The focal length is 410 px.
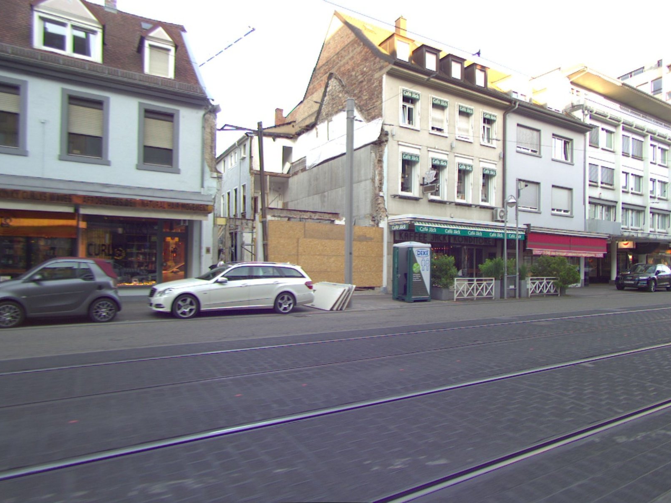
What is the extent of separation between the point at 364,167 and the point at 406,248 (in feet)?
19.1

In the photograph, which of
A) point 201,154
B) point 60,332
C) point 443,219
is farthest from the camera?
point 443,219

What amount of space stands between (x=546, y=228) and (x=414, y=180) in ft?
29.7

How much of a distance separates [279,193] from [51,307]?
2171 centimetres

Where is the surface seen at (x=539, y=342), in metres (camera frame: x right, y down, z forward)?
(3.54, 1.52, 7.20)

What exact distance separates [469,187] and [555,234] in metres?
6.49

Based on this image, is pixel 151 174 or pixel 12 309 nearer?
pixel 12 309

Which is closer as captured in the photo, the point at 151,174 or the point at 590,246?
the point at 151,174

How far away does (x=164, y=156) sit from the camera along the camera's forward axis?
1669 cm

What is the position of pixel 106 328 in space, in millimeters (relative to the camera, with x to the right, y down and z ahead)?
(-4966, 1609, 8878)

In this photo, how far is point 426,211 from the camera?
2136 centimetres

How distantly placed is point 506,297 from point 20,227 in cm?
1825

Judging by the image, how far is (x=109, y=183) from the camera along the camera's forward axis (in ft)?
45.4

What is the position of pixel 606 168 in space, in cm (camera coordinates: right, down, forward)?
(2057, -606, 3165)

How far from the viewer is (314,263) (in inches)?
705

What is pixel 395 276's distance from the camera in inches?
644

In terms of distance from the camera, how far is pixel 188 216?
13.7m

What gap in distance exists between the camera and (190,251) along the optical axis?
1525 centimetres

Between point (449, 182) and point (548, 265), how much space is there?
6457 millimetres

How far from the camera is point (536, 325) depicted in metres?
9.13

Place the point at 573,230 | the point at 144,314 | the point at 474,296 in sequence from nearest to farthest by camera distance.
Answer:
the point at 144,314 < the point at 474,296 < the point at 573,230

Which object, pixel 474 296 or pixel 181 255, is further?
pixel 474 296

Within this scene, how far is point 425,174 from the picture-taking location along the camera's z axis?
20820 mm
